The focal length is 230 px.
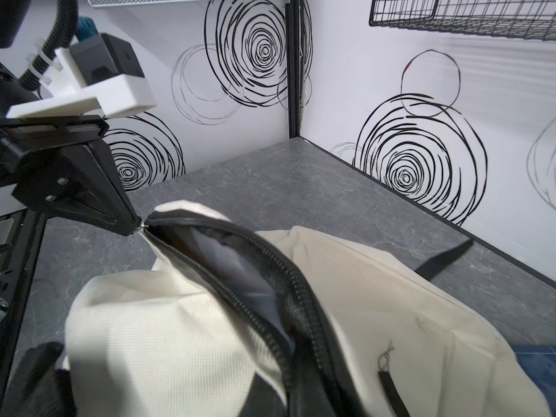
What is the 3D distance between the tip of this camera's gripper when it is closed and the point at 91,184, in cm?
20.0

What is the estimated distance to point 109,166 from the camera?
21.7 centimetres

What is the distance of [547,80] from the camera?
1.053 feet

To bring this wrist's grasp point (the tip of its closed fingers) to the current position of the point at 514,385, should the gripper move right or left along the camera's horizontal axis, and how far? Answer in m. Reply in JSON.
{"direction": "right", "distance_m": 0.247}

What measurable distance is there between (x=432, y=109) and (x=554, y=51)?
0.563ft

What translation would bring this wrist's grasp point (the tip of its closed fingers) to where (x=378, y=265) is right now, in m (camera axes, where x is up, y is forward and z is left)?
(-0.033, 0.268, -0.155)

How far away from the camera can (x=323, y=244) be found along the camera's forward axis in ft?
1.309

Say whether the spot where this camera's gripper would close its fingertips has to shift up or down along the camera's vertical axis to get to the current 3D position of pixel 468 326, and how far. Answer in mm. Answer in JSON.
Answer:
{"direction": "down", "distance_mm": 86}

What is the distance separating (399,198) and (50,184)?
0.572m

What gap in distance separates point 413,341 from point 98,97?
1.268 ft

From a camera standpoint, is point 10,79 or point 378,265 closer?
point 10,79

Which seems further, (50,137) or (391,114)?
(391,114)

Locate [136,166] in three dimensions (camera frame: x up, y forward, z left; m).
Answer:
(0.109, 0.657, 0.389)

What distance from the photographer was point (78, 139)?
200mm

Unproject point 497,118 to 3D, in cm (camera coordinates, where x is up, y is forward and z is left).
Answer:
(14.2, 38.1, -37.1)

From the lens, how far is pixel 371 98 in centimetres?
57.9

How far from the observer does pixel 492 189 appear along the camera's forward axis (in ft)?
1.365

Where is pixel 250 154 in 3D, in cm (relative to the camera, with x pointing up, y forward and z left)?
(15.6, 73.0, 8.4)

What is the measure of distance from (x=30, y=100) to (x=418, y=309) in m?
0.455

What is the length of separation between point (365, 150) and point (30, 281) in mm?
760

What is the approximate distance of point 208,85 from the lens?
0.656 meters

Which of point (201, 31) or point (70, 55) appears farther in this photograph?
point (201, 31)

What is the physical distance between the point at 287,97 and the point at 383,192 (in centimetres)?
45.8

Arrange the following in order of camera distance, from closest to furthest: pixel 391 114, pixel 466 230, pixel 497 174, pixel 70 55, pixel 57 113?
pixel 70 55
pixel 57 113
pixel 497 174
pixel 466 230
pixel 391 114

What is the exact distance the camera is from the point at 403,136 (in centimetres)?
53.6

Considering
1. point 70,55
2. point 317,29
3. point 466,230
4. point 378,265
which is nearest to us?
point 70,55

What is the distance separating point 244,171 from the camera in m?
0.656
